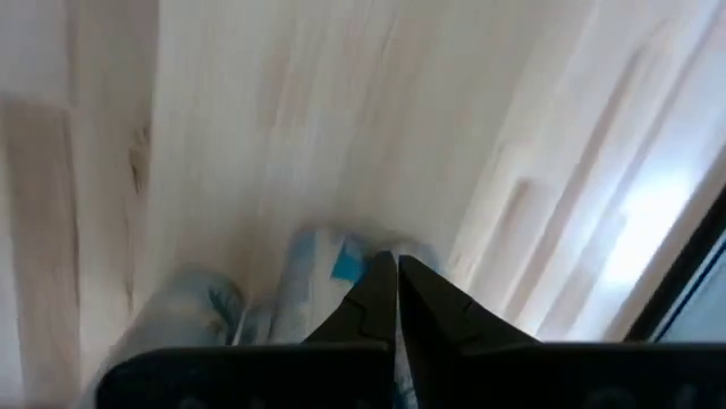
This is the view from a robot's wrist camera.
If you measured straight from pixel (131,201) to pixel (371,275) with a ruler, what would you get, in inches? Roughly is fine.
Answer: 10
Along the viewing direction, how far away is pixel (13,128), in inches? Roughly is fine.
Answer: 9
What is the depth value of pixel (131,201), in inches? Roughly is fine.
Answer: 10
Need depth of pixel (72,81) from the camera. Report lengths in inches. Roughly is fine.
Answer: 9
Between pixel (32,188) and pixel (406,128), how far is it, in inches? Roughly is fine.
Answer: 10
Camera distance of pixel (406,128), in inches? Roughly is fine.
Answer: 9
